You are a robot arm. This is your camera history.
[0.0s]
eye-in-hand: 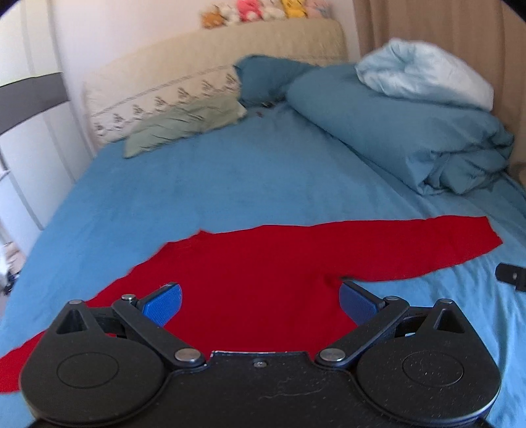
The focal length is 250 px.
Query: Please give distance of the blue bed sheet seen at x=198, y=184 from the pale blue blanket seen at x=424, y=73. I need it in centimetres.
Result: 70.2 cm
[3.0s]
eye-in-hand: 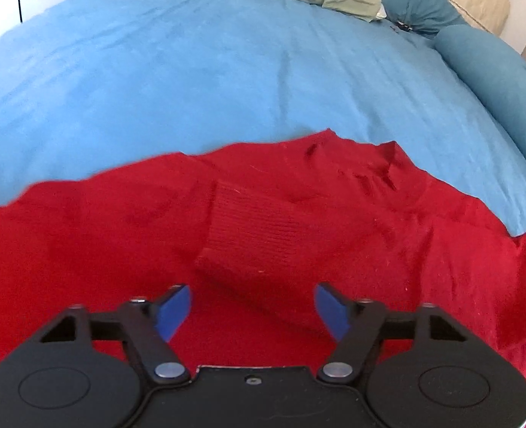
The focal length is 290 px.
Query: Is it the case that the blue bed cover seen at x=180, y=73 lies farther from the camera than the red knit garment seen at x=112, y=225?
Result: yes
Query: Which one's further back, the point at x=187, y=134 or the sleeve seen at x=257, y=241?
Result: the point at x=187, y=134
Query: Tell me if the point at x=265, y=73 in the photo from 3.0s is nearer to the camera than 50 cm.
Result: yes
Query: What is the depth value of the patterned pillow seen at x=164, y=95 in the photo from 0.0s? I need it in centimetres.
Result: 129.9 cm
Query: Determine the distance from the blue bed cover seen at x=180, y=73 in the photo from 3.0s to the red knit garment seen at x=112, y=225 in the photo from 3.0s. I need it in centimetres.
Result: 20.7 cm
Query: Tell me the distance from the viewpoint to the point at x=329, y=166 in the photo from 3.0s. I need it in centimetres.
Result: 23.4 cm
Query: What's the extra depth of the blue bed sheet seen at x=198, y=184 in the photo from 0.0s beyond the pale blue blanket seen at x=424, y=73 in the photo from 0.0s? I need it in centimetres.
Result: 27.7 cm
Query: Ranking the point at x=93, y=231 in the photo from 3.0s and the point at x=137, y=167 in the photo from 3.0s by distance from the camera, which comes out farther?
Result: the point at x=137, y=167 in the photo from 3.0s
